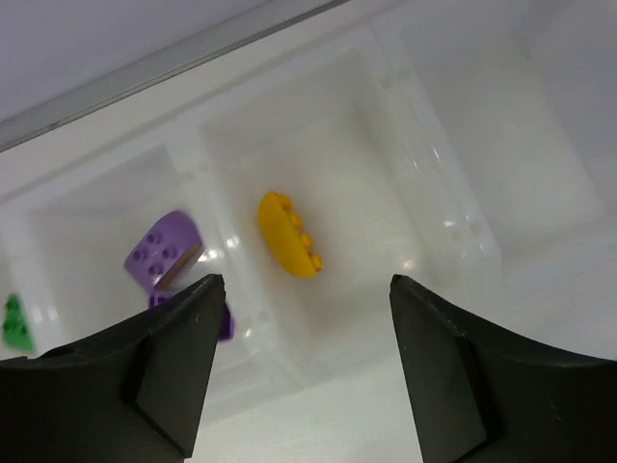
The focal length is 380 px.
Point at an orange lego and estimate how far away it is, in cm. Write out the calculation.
Location: (290, 245)
Opposite edges: (265, 196), (308, 277)
Span in the image = √((308 − 265)² + (277 − 196)²) = 92 px
Actual span ≈ 6.0 cm
Distance = focal length × actual span / span in the image = 380 × 6.0 / 92 = 24.8 cm
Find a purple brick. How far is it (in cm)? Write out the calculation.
Location: (172, 241)
Opposite edges: (145, 235), (182, 266)
Span in the image = √((182 − 145)² + (266 − 235)²) = 48 px
Actual span ≈ 3.4 cm
Distance = focal length × actual span / span in the image = 380 × 3.4 / 48 = 26.9 cm
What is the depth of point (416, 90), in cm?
19.8
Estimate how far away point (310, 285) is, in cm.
27.8
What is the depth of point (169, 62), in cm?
30.7
